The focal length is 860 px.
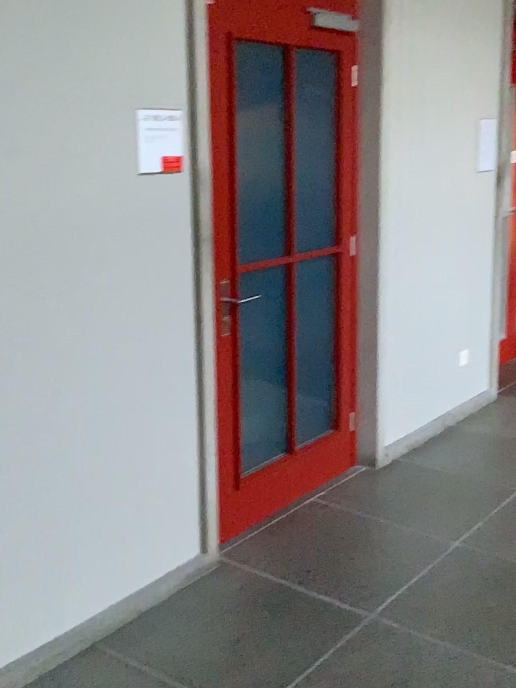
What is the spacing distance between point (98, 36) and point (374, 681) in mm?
2140

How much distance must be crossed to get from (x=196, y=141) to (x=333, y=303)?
4.74 feet

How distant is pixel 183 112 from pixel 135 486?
1.31 meters

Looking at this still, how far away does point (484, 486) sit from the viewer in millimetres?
4140

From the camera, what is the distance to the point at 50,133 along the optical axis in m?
2.50

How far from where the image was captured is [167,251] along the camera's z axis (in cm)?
301

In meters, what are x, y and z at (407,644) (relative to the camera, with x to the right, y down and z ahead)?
(0.48, 0.97, 2.88)

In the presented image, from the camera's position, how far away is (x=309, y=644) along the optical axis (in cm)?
287

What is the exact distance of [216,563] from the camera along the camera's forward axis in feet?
11.1

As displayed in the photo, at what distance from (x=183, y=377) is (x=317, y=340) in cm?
131

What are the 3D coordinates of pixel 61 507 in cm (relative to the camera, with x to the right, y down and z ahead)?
(-62, 51, 275)

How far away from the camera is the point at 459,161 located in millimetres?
4924

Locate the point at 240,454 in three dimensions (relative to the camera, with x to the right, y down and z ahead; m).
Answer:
(-0.09, 0.55, 4.36)

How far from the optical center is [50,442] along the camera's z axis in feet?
8.76

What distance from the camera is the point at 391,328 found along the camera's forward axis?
4.45 m

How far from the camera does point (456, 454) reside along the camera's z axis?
15.0ft

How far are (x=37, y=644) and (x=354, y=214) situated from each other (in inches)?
90.9

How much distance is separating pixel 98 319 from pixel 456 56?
296 cm
